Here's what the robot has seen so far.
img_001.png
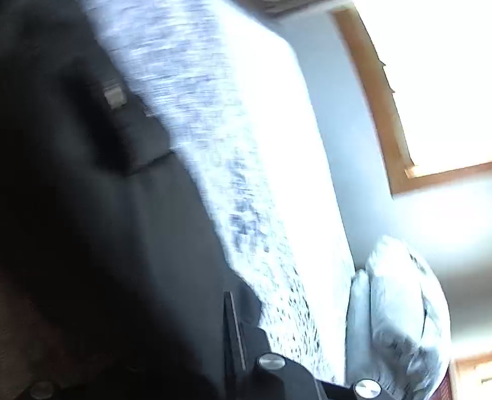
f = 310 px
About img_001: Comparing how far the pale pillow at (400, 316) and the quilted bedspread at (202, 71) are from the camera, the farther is the pale pillow.
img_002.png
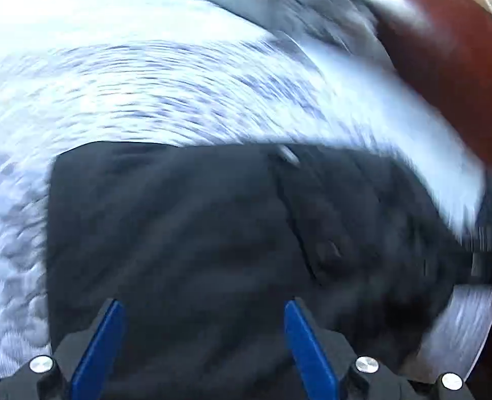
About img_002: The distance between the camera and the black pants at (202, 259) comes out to 0.18 metres.
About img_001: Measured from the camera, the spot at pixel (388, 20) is 1.58 metres away.
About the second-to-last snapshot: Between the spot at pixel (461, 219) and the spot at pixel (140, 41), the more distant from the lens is the spot at pixel (461, 219).
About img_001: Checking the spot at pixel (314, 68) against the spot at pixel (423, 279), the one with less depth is the spot at pixel (423, 279).
